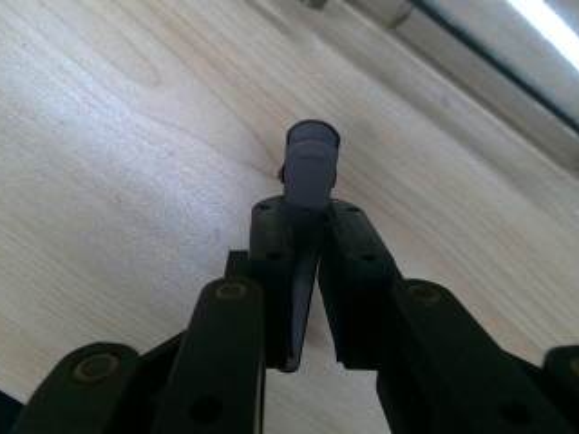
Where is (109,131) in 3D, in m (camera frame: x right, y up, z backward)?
(-0.057, 0.027, -0.122)

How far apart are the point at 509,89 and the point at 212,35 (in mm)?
90

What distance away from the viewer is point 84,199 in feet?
0.42

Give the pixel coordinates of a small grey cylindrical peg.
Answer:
(310, 163)

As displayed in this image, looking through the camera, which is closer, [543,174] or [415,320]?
[415,320]

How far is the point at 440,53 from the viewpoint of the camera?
0.12m

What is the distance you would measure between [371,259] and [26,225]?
0.12 metres

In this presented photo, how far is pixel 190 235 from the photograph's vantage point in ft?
0.43

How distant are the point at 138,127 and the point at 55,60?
3.2 centimetres

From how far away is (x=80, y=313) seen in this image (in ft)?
0.46

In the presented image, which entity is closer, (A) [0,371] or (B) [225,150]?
(B) [225,150]

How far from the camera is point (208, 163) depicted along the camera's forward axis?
126 mm

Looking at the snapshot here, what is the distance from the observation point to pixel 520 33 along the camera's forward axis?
0.382ft

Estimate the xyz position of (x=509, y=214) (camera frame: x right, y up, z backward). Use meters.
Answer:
(0.072, 0.001, -0.131)

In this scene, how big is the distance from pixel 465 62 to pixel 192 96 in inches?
3.25

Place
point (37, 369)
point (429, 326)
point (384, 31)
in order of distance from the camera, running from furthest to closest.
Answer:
point (37, 369), point (384, 31), point (429, 326)

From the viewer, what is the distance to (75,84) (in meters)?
0.12

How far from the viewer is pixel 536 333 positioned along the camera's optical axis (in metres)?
0.14
